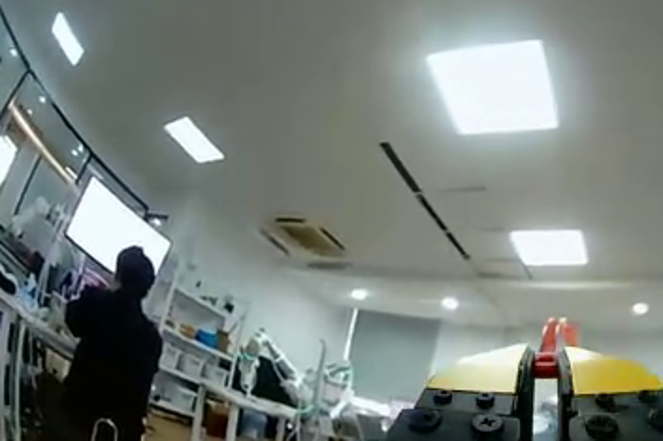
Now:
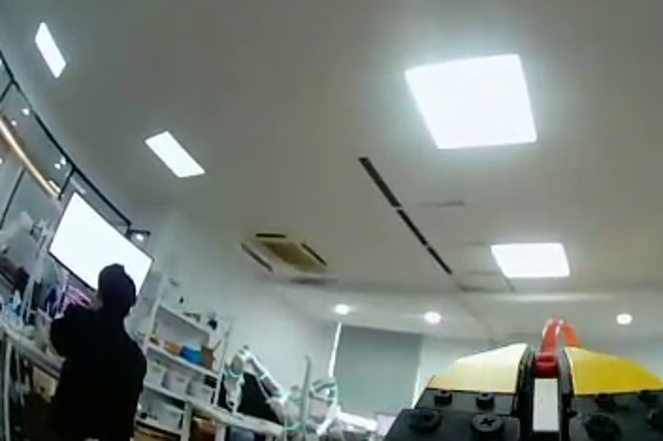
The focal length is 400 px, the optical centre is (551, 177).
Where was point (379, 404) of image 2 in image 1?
[394, 388]
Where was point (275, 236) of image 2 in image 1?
[294, 220]
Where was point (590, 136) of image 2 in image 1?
[611, 124]
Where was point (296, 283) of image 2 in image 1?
[313, 267]
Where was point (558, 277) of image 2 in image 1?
[576, 265]
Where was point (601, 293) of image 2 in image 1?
[619, 281]
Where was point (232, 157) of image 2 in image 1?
[251, 143]
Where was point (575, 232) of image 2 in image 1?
[593, 221]
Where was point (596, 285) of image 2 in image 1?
[613, 274]
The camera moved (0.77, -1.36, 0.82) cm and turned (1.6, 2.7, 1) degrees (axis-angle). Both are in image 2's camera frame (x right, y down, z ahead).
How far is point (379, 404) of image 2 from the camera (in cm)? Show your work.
In image 1: (394, 388)
Lens distortion: too large to triangulate
Depth ≈ 471.9 cm
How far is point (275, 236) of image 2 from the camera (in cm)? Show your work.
In image 1: (294, 220)
Lens distortion: too large to triangulate
Depth ≈ 337.2 cm
